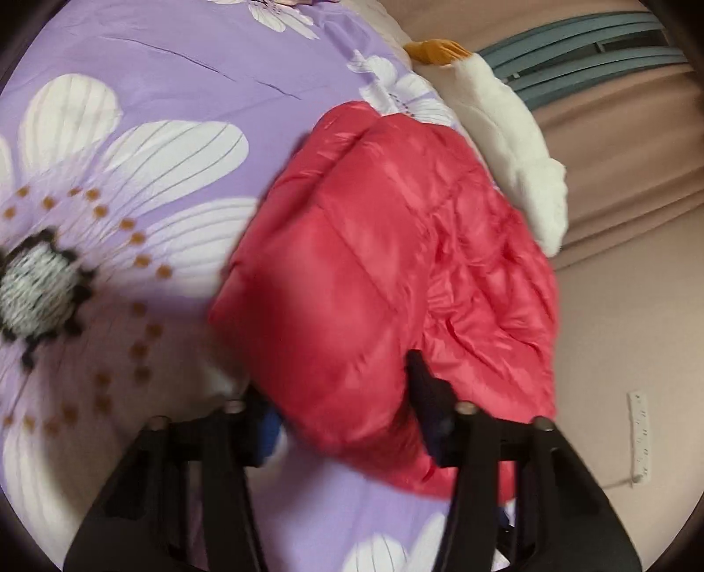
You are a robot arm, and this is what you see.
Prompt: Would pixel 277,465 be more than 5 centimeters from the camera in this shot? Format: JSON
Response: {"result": true}

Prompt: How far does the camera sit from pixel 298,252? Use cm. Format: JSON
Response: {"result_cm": 8.2}

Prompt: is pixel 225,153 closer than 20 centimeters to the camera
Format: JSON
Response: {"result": true}

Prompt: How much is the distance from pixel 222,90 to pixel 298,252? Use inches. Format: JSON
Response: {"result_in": 5.3}

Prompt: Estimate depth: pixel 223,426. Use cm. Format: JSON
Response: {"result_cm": 6.3}

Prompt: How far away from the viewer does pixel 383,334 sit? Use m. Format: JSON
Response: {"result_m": 0.091}

